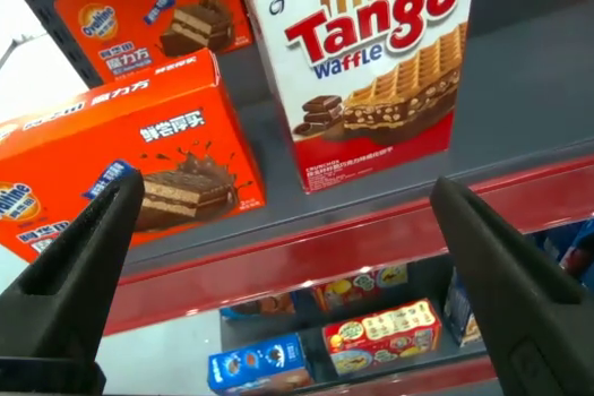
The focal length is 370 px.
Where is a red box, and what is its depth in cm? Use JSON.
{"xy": [397, 333], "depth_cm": 47.9}
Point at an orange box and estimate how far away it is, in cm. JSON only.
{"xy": [17, 175], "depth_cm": 20.3}
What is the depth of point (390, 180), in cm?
23.3
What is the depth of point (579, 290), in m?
0.08
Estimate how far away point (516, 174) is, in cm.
21.4
